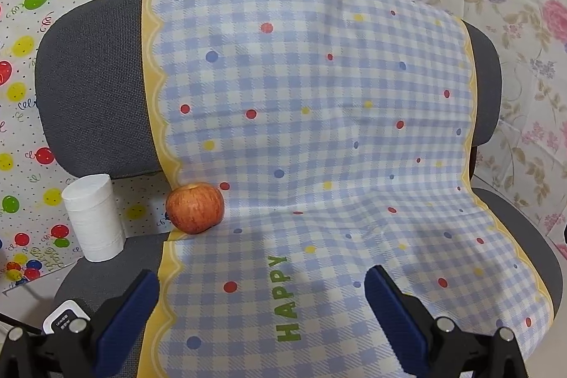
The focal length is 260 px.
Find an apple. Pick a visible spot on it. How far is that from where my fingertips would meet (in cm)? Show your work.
Where the fingertips would meet: at (260, 268), depth ≈ 13.1 cm
Apple: at (195, 208), depth ≈ 32.7 cm
Ahead = object depth − fingertip depth = 32.7 − 13.1 = 19.6 cm
Right of the fingertips ≈ -8.5 cm
Down from the fingertips ≈ -2.6 cm
Distance = √(ahead² + right² + down²) = √(19.6² + (-8.5)² + (-2.6)²) = 21.5 cm
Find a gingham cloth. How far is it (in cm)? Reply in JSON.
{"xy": [303, 108], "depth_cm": 31.8}
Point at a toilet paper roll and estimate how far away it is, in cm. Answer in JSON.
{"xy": [94, 217], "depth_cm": 27.6}
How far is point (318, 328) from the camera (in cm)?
22.6
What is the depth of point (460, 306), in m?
0.215
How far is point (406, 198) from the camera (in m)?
0.395
